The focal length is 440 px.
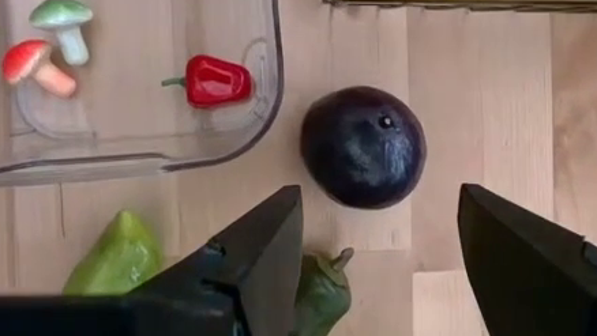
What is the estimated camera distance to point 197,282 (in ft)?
0.211

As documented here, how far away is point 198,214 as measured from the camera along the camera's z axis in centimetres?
27.0

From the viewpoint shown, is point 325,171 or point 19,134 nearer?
point 325,171

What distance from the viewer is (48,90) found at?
0.250m

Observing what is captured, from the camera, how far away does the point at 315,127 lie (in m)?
0.226

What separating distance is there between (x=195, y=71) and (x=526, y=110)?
0.664 feet

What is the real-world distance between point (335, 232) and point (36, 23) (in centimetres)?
19.8

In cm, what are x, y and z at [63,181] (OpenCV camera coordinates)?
(-13.5, 0.7, 26.8)

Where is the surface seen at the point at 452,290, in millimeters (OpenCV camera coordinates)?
(98, 77, 275)

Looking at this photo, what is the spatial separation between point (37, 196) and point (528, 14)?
0.317 m

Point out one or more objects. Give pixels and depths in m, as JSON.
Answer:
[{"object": "round purple eggplant", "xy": [365, 146], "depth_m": 0.217}]

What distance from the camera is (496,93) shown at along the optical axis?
267 mm

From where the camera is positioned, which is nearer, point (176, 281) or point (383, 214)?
point (176, 281)

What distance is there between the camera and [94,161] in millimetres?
267

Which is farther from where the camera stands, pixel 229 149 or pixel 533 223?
pixel 229 149

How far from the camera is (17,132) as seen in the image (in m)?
0.266

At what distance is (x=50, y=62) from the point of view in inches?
10.25

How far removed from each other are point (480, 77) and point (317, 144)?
0.396 feet
